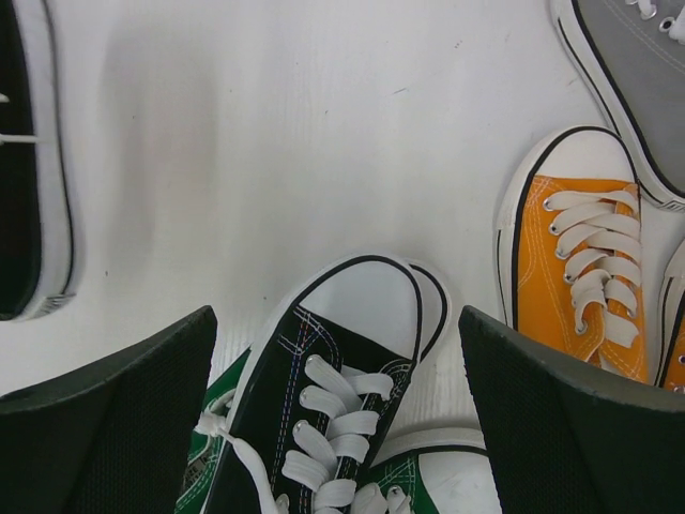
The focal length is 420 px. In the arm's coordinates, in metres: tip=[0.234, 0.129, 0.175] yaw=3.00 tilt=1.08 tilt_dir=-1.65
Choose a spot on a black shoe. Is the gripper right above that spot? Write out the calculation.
Black shoe: pixel (321, 364)
Spot straight below the gripper: (353, 326)
Error right in the image ≈ -0.014 m
Error up in the image ≈ -0.019 m
Image right, in the arm's axes = (cos(yaw), sin(yaw)) = (cos(3.00), sin(3.00)) = (-0.990, 0.141)
Image up, in the arm's axes = (-sin(yaw), cos(yaw)) = (-0.141, -0.990)
Move = error right × image right + error up × image up = -0.014 × (-0.990, 0.141) + (-0.019) × (-0.141, -0.990) = (0.017, 0.017) m
Goal = tip + move = (0.234, 0.129) + (0.017, 0.017) = (0.251, 0.146) m
Length of the move = √(0.017² + 0.017²) = 0.024 m
Lined up (within 0.02 m)? 0.024 ≥ 0.02, so no
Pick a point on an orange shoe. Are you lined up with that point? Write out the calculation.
Orange shoe: pixel (573, 268)
Spot straight below the gripper: (353, 326)
Error right in the image ≈ 0.132 m
Error up in the image ≈ 0.036 m
Image right, in the arm's axes = (cos(yaw), sin(yaw)) = (cos(3.00), sin(3.00)) = (-0.990, 0.141)
Image up, in the arm's axes = (-sin(yaw), cos(yaw)) = (-0.141, -0.990)
Move = error right × image right + error up × image up = 0.132 × (-0.990, 0.141) + 0.036 × (-0.141, -0.990) = (-0.136, -0.017) m
Goal = tip + move = (0.234, 0.129) + (-0.136, -0.017) = (0.098, 0.112) m
Length of the move = √((-0.136)² + (-0.017)²) = 0.137 m
Lined up (within 0.02 m)? 0.137 ≥ 0.02, so no
